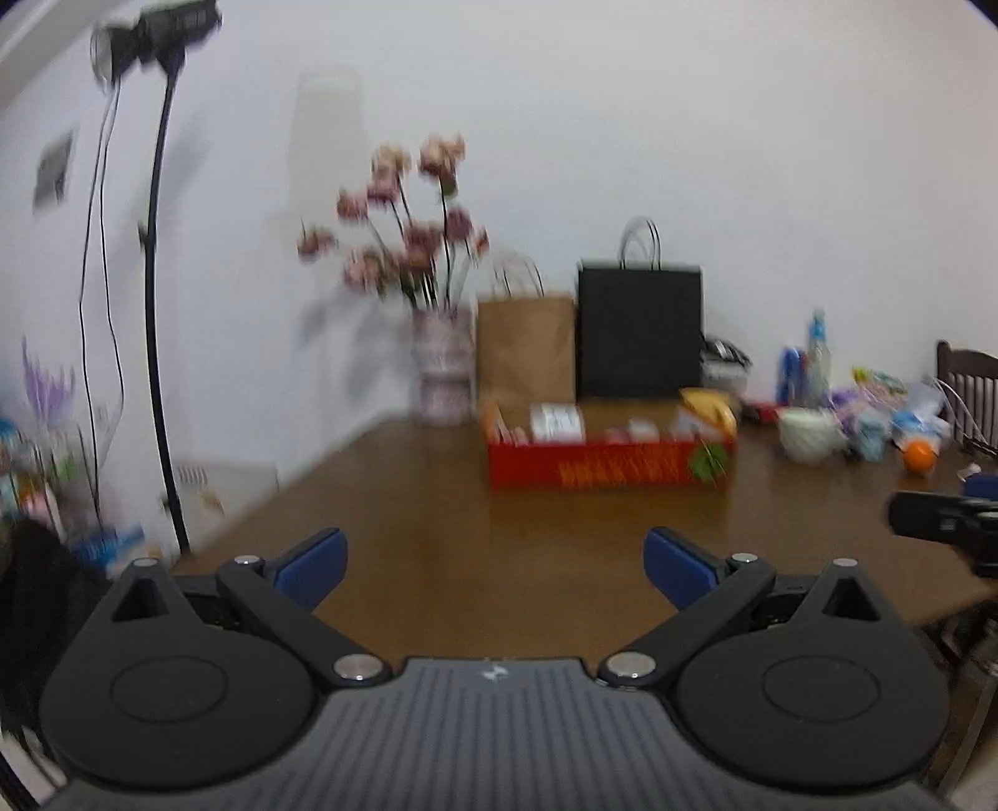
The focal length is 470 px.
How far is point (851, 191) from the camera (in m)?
0.842
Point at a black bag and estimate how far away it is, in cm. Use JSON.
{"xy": [639, 330], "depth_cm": 89.2}
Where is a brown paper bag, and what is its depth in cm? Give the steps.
Location: (528, 349)
Endpoints: (477, 333), (574, 333)
Span in pixels = 574 − 477 = 97 px
True span ≈ 21.0 cm
Depth = focal length × true span ÷ span in pixels = 470 × 21.0 ÷ 97 = 101.8 cm
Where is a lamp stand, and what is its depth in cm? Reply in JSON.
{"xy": [151, 311], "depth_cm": 75.5}
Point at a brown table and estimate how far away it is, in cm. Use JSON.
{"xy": [436, 499], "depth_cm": 56.7}
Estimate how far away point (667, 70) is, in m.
0.846
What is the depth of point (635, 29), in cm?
82.6
